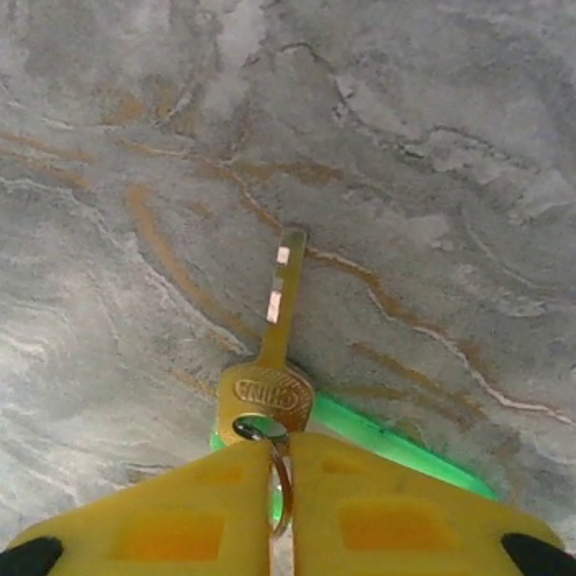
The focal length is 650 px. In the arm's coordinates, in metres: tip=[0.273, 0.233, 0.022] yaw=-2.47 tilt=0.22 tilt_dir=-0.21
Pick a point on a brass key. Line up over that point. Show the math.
Brass key: pixel (264, 389)
Spot straight below the gripper: (289, 436)
Gap right in the image: about -0.003 m
Gap up in the image: about 0.010 m
Image right, in the arm's axes = (cos(yaw), sin(yaw)) = (cos(-2.47), sin(-2.47)) = (-0.783, -0.622)
Image up, in the arm's axes = (-sin(yaw), cos(yaw)) = (0.622, -0.783)
Move = gap right * image right + gap up * image up = -0.003 * (-0.783, -0.622) + 0.010 * (0.622, -0.783) = (0.009, -0.006) m
New position = tip + move = (0.273, 0.233) + (0.009, -0.006) = (0.282, 0.227) m
Distance to move = sqrt(0.009^2 + (-0.006)^2) = 0.011 m
Lined up before moving (within 0.02 m)? 0.011 < 0.02, so yes
